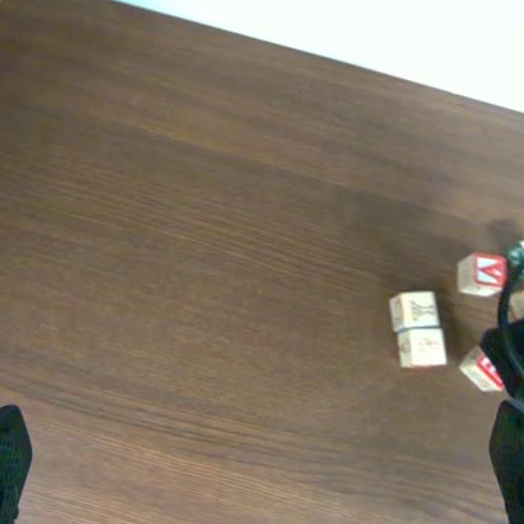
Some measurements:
From the viewpoint of this photo, the block at (x=482, y=267) is 42.6 cm away.
Relative to my fingers, the block at (x=482, y=267) is on my right.
